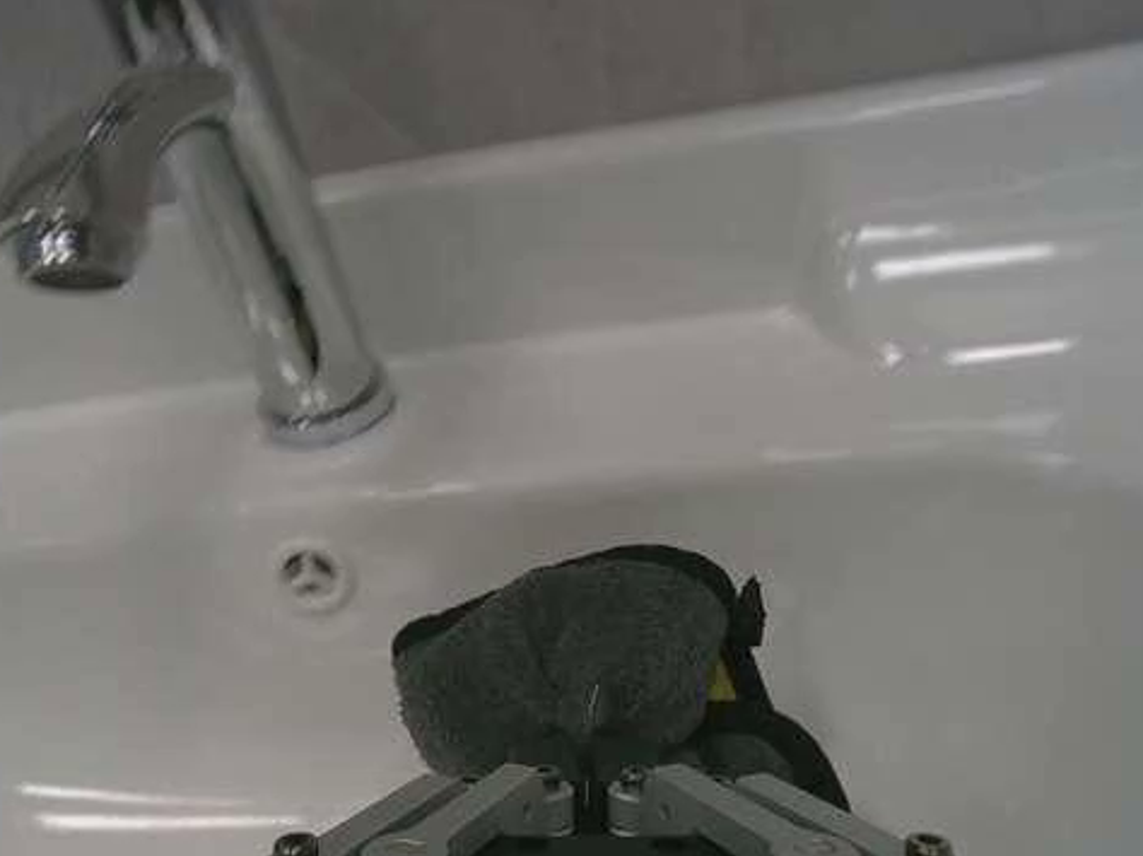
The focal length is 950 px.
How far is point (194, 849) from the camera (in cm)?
33.2
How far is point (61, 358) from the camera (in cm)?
40.4
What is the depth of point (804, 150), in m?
0.350
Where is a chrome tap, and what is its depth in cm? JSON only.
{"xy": [196, 107], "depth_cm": 24.6}
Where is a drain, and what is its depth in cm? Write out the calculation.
Location: (314, 577)
Endpoints: (285, 549), (341, 605)
Size in pixels = sqrt((341 - 285)**2 + (605 - 549)**2) = 79 px
True size ~ 2.8 cm
Depth = focal length * true size / size in pixels = 950 * 2.8 / 79 = 33.7 cm
